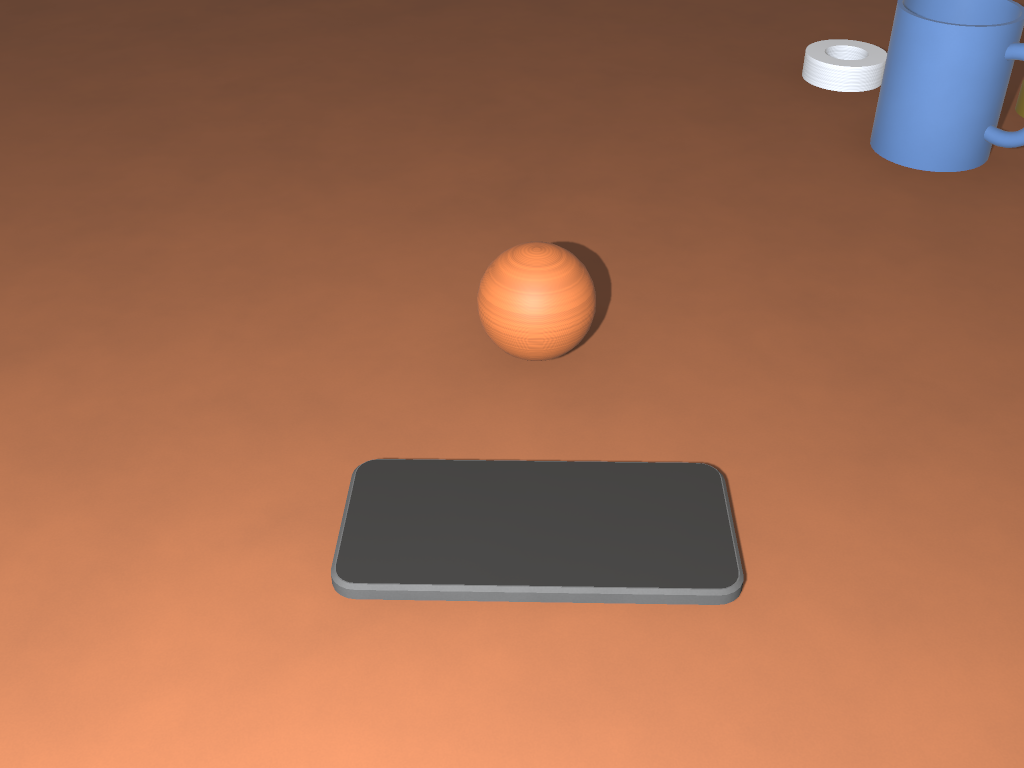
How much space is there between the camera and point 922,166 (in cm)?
70.1

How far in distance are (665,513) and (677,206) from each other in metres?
0.283

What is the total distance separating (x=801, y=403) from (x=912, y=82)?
0.939 feet

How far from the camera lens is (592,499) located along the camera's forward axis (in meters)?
0.441

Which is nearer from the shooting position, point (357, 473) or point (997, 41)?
point (357, 473)

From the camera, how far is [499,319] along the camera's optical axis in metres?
0.504

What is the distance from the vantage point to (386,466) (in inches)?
18.03

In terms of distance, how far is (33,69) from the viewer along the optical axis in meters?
0.861

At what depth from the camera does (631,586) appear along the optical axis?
0.402 meters

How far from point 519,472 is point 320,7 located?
0.669 metres

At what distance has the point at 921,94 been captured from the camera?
0.678m

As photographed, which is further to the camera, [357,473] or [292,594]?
[357,473]

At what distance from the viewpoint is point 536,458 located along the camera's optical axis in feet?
1.556

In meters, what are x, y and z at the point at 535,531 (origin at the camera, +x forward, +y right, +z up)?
(0.426, 0.009, -0.057)

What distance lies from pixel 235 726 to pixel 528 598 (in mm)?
111

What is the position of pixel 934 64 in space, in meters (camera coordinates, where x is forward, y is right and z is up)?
(0.665, 0.256, 0.193)

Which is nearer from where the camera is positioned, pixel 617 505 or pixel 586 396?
pixel 617 505

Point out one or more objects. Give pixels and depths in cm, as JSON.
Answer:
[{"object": "ball", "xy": [536, 301], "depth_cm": 49.6}]
